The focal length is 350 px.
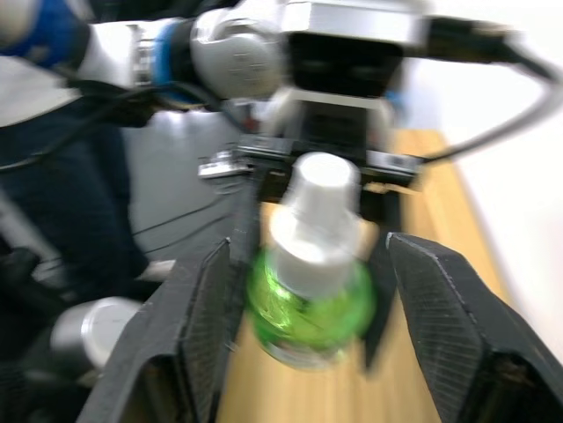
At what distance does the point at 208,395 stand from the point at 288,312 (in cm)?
4.5

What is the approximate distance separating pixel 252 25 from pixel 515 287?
38.8 cm

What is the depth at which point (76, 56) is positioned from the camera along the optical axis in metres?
0.253

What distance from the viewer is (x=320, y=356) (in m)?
0.116

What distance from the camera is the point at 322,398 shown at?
12.39 inches

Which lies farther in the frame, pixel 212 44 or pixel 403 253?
pixel 212 44

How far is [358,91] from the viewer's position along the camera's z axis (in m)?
0.140

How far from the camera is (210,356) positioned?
0.235 feet

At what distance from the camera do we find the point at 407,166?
0.153 m

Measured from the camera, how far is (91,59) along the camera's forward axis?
10.21 inches

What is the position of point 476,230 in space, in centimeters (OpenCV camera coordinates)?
(26.0, 2.9, 46.2)

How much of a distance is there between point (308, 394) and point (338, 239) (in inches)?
10.76

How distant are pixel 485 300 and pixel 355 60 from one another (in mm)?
90

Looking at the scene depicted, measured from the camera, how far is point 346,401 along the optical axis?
1.024 feet

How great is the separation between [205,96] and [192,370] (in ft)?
0.804

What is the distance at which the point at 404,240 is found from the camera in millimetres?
104

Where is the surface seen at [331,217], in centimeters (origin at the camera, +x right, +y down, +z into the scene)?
(1.3, 0.2, 9.5)

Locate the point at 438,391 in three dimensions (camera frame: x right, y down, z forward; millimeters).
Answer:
(33, 39, 73)

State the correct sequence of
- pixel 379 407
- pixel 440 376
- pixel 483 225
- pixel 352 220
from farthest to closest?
1. pixel 483 225
2. pixel 379 407
3. pixel 352 220
4. pixel 440 376

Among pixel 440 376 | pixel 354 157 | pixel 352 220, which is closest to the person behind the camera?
pixel 440 376

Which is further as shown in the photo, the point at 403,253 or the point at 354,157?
the point at 354,157

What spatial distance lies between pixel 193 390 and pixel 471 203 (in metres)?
0.530

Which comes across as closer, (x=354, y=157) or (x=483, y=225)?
(x=354, y=157)
